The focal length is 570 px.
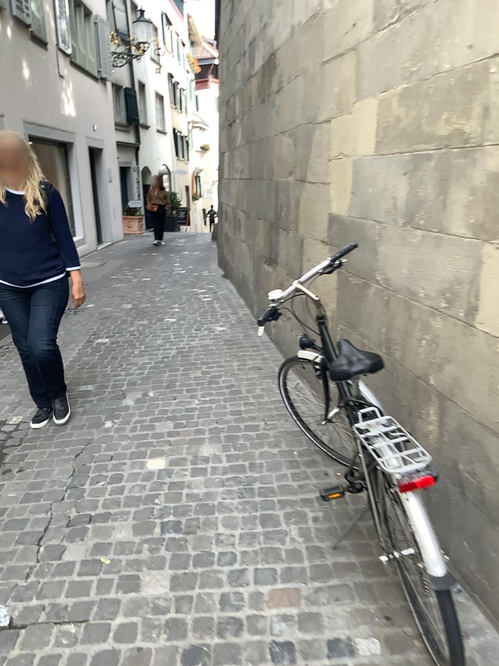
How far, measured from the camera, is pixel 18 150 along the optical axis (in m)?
3.08

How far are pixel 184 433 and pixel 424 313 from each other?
1625 millimetres

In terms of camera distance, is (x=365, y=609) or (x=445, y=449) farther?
(x=445, y=449)

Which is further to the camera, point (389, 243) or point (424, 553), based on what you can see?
point (389, 243)

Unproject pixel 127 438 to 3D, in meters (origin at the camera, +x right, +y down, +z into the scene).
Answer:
(-0.70, 0.61, 3.30)

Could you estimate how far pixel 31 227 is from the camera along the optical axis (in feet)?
10.6

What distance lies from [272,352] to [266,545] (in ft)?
7.66

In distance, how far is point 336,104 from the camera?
3.17m

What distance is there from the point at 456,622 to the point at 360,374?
758mm

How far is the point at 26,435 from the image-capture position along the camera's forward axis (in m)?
3.44

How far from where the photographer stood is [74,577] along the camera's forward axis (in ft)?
7.23

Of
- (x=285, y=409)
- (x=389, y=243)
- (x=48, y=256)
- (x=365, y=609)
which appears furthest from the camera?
(x=285, y=409)

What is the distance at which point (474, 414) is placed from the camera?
196 centimetres

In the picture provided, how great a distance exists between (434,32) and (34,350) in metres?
2.63

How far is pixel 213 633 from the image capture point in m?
1.91

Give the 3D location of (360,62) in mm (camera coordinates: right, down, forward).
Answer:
(554, -1355, 2851)

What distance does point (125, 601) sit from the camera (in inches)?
81.6

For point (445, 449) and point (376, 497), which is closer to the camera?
point (376, 497)

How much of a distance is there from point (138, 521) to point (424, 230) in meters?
1.72

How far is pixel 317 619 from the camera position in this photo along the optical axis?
6.38 feet

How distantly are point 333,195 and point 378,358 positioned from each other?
165 cm

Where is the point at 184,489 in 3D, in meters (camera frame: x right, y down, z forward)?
(-0.31, 0.75, 2.75)

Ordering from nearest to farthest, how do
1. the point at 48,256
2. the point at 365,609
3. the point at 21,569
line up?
the point at 365,609 < the point at 21,569 < the point at 48,256
